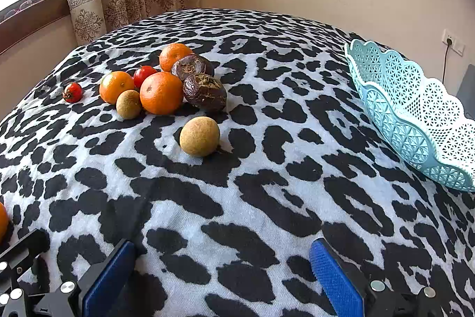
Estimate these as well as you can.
Sorting detections by x descending, would the big orange seen at (162, 95) come before or after an object sitting exactly at the image centre?
After.
If a cloth were dragged sideways across the view toward the right, which would be the final one it met, the small tan round fruit seen at (198, 140) or the smaller tomato seen at (73, 92)?
The small tan round fruit.
Would nudging the smaller tomato seen at (73, 92) leftward in the camera's view give it more room from the big orange seen at (162, 95)?
Yes.
In a top-to-bottom list of what's in the photo, would the smaller tomato seen at (73, 92) be placed ahead of the small tan round fruit seen at (198, 140)?
Yes.
